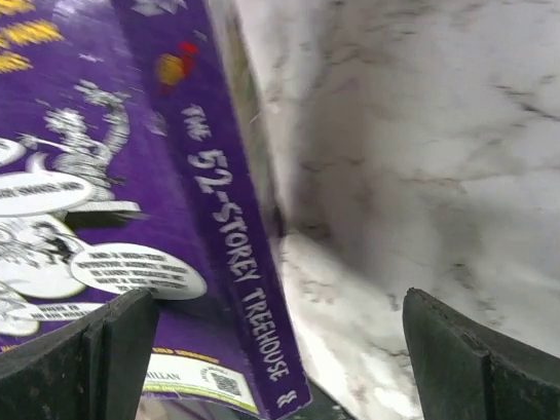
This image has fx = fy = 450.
In the approach direction, what's the distance between the fingertips and the purple book?
Close to 0.014 m.
Compute the lateral displacement of the purple book from the center of the fingertips.
About 0.059 m to the left.
